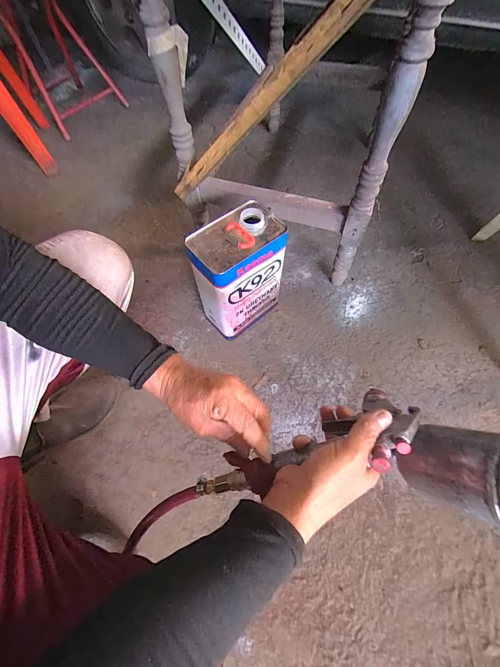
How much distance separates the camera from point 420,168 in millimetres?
1102

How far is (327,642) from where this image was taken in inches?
18.08

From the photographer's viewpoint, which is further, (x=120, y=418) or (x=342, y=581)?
(x=120, y=418)

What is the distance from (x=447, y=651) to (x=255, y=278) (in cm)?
66.5

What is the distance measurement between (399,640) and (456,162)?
141.7cm

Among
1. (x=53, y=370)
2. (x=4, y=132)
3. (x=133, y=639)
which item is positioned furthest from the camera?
(x=4, y=132)

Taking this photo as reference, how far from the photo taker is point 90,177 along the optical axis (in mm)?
1056

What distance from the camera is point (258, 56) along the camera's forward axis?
0.628 metres

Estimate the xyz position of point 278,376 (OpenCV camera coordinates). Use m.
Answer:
(0.063, 0.093, 0.648)

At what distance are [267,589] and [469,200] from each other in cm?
119.2

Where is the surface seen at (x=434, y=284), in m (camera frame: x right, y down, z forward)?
(0.469, -0.124, 0.752)

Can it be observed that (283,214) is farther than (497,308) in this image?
No

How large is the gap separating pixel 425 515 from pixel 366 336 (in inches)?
14.10

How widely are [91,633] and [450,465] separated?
0.310 m

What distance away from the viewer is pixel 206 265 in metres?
0.468

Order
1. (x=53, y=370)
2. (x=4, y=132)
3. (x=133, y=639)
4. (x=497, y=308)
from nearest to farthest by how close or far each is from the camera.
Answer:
1. (x=133, y=639)
2. (x=53, y=370)
3. (x=497, y=308)
4. (x=4, y=132)

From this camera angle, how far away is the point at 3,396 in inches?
13.39

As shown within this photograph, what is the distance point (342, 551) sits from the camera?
0.509 m

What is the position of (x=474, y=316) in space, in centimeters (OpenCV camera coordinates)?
(54.3, -4.2, 71.7)

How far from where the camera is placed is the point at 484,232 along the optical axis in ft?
2.595

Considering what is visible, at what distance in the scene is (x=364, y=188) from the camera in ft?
1.637

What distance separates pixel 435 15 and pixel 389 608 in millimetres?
811

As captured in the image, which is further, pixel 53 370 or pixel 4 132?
pixel 4 132
